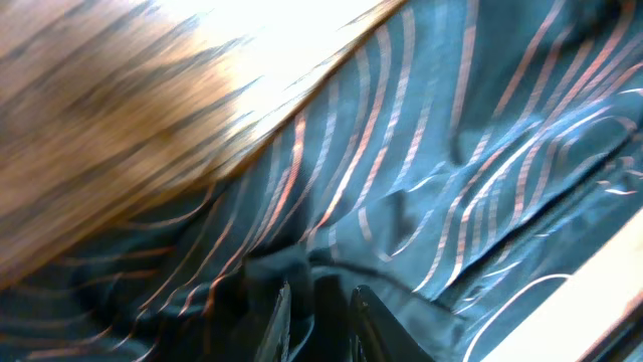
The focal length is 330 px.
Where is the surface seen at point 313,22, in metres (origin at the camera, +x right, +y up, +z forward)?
(-0.002, 0.044, 0.090)

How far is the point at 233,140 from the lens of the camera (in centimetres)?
9.3

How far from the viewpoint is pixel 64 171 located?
7.9 cm

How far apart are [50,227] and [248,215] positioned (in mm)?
49

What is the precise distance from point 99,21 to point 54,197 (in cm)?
4.4

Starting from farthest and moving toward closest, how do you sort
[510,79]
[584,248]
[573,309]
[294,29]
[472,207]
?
[573,309] > [584,248] > [472,207] > [510,79] > [294,29]

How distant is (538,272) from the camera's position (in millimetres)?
187

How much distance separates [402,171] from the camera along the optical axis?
0.113 m

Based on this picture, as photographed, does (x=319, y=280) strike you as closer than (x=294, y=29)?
No

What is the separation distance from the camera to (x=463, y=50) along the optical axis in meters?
0.104

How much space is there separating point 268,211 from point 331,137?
2.9 cm

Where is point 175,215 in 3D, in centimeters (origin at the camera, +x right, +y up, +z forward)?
(-4.1, -0.9, 9.1)

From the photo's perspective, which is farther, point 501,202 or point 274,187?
point 501,202

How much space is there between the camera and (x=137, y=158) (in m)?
0.084

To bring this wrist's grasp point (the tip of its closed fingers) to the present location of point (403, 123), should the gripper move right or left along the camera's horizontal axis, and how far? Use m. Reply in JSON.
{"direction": "right", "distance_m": 0.027}

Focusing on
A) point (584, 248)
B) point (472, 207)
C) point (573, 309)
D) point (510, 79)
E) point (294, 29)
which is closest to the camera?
point (294, 29)

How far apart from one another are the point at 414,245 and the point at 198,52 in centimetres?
10.1

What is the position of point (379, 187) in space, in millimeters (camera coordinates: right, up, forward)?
(19, -2, 112)

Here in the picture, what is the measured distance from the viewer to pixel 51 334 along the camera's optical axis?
8.9cm

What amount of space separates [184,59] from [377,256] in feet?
0.301

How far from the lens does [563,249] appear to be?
19.0 cm

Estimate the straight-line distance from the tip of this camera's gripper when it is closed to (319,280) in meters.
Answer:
0.023

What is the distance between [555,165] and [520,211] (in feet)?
0.080

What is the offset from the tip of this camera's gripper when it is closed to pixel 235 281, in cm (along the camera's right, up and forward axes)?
(-2.6, 0.3, 0.7)

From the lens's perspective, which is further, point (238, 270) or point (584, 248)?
point (584, 248)

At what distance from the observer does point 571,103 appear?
12.8 centimetres

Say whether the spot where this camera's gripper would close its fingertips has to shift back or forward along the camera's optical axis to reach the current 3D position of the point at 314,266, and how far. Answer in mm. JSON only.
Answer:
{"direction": "forward", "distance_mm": 20}
